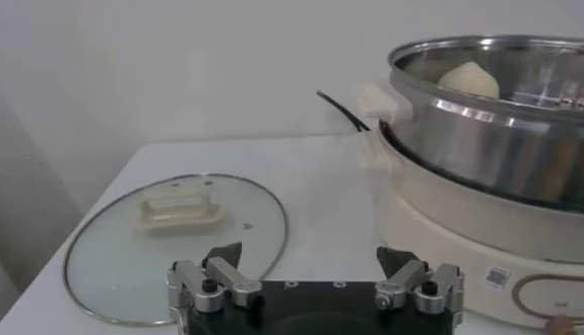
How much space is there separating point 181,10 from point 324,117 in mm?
305

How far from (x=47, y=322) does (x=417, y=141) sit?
411mm

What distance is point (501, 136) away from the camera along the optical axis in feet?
0.766

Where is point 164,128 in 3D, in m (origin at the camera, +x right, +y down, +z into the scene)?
(-0.246, -0.075, 0.643)

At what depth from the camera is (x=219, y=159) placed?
589mm

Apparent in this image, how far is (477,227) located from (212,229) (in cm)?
30.2

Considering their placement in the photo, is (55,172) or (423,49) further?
(55,172)

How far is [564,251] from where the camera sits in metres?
0.252

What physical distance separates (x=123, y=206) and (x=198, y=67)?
267mm

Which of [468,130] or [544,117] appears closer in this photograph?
[544,117]

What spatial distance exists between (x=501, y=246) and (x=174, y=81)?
0.549 meters

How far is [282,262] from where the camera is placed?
1.271 ft

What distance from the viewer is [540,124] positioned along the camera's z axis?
0.217 metres

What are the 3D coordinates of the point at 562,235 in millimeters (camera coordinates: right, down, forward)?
(200, 50, 244)

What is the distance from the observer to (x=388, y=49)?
0.581m

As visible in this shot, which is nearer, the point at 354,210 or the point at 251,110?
the point at 354,210

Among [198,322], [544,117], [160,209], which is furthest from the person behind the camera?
[160,209]

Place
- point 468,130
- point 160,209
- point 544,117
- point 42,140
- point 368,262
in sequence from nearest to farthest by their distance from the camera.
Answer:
point 544,117 < point 468,130 < point 368,262 < point 160,209 < point 42,140

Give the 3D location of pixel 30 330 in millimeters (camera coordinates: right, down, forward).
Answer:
(-267, 166, 336)

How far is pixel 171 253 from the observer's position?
1.330ft

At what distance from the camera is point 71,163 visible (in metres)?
0.672

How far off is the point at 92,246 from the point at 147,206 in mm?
89

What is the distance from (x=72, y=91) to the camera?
0.602m
